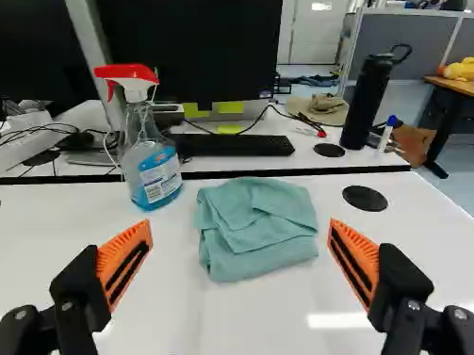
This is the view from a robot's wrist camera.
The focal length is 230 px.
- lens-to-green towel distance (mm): 380
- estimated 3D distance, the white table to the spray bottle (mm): 320
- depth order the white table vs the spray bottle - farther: spray bottle
